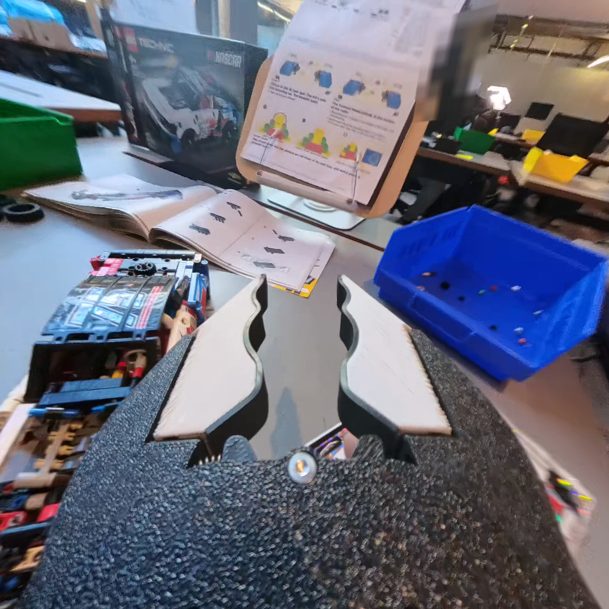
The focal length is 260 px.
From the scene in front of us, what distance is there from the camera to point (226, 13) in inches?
120.02

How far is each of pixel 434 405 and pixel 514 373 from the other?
0.281 m

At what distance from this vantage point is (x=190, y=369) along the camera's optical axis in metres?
0.078

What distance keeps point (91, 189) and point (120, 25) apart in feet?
1.447

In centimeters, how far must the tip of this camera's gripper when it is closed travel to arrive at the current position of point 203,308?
15.5

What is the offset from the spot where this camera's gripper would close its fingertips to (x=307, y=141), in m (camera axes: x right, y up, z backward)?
(0.006, 0.300, -0.338)

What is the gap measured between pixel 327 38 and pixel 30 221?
1.946 ft

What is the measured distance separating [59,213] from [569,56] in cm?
693.7

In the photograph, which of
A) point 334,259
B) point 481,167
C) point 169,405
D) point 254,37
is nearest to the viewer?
point 169,405

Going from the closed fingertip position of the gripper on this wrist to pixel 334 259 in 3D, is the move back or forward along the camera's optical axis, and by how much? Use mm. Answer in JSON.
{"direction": "forward", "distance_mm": 303}

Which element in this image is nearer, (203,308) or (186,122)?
(203,308)

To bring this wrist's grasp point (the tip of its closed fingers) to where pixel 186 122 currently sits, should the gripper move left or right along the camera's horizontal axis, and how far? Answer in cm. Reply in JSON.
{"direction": "left", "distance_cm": 29.4}

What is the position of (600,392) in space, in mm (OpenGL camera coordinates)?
(365, -108, -315)

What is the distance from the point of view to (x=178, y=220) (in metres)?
0.398

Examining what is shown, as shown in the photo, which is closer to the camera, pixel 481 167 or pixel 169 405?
pixel 169 405

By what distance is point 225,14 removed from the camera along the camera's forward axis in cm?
304.9

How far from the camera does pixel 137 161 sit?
0.676 metres

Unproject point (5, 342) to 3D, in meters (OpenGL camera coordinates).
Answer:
(-0.283, -0.036, -0.242)

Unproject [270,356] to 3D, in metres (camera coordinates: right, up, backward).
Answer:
(-0.037, -0.057, -0.278)

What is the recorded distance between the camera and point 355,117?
465 millimetres

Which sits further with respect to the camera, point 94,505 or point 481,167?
point 481,167

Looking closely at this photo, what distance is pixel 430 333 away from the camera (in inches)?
13.67

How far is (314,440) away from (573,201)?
1.806 m

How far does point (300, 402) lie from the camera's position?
24.3cm

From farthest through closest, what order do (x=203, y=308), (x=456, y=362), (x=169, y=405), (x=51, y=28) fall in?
(x=51, y=28), (x=456, y=362), (x=203, y=308), (x=169, y=405)

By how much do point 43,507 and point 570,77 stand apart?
7.006 metres

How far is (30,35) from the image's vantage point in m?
2.153
